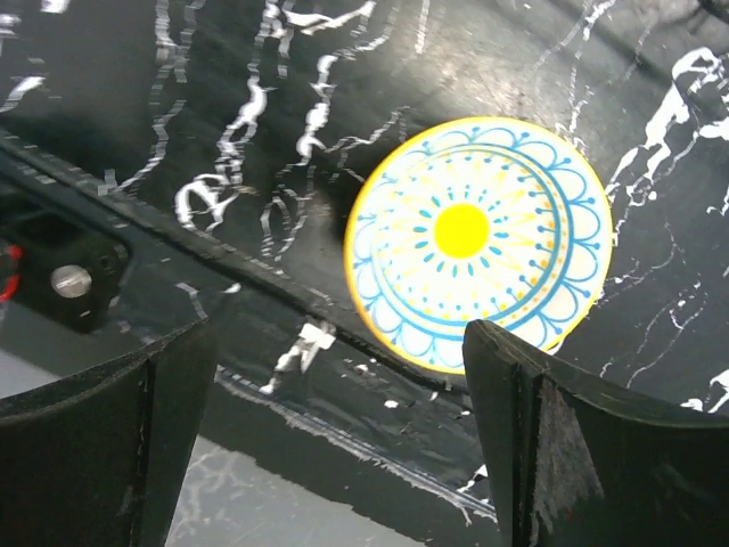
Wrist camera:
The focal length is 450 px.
(1) Along the viewing direction, how far away is the surface at 518,145? In centimetres, please.
Solution: 19.9
(2) I need to know which is nearer the camera, the surface at 48,378 or the surface at 6,220.
Solution: surface at 6,220
(3) What's the distance to the surface at 98,48 from the camera position? In centimetres, please.
Solution: 22.5
(4) How much farther from the viewer is the surface at 50,258 than the surface at 506,402? In centimetres, please.
Solution: 15.7
(5) How far back from the lens is the surface at 5,303? In centimetres, please.
Solution: 27.6
(6) Estimate how far the surface at 518,145 lies from the surface at 5,303 in the physical scene. In centimetres, please.
Solution: 31.2
(7) Tell me the distance between the surface at 6,220 and the surface at 506,402. In centimetres, please.
Solution: 29.0
